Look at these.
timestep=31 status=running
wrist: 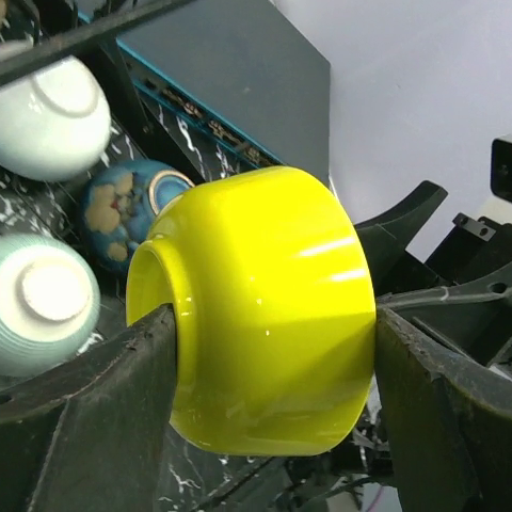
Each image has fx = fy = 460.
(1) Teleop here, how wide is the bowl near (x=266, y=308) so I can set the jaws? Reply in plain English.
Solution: Roughly 60 millimeters.
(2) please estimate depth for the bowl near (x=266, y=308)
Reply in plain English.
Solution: 129 millimeters or so.
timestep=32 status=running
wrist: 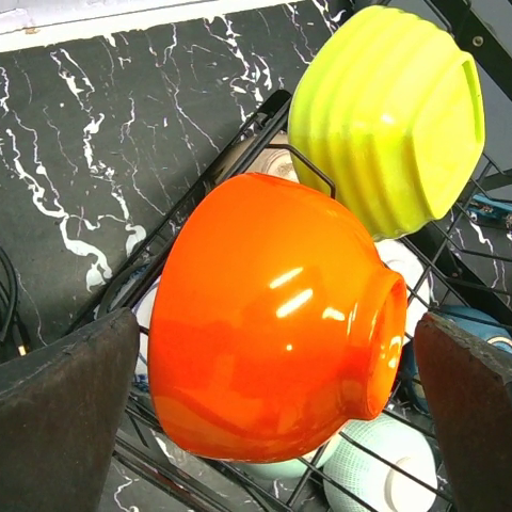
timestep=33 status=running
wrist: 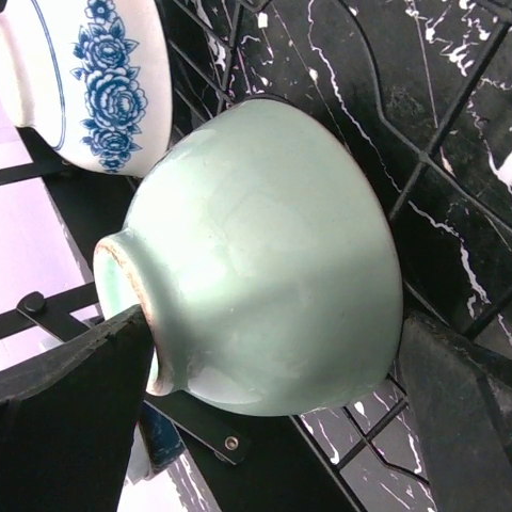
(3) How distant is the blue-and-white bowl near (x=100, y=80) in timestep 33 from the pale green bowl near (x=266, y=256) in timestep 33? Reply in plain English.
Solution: My estimate is 131 millimeters.
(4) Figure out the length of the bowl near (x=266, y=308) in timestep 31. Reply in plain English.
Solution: Around 93 millimeters, longest side.
